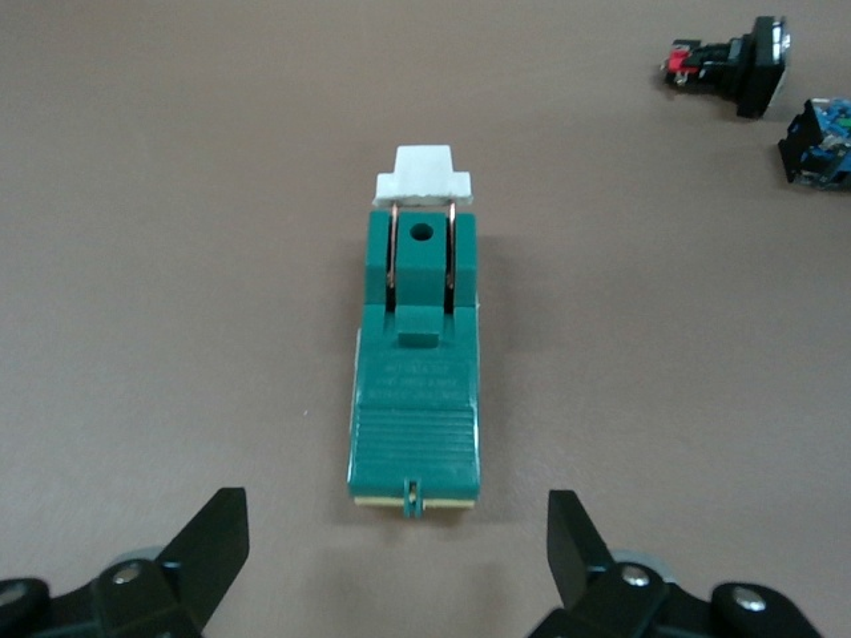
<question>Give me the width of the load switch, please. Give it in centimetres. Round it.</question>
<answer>approximately 4 cm</answer>
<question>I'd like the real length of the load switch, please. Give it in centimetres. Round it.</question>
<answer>approximately 14 cm</answer>
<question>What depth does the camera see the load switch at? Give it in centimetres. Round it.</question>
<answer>approximately 18 cm</answer>
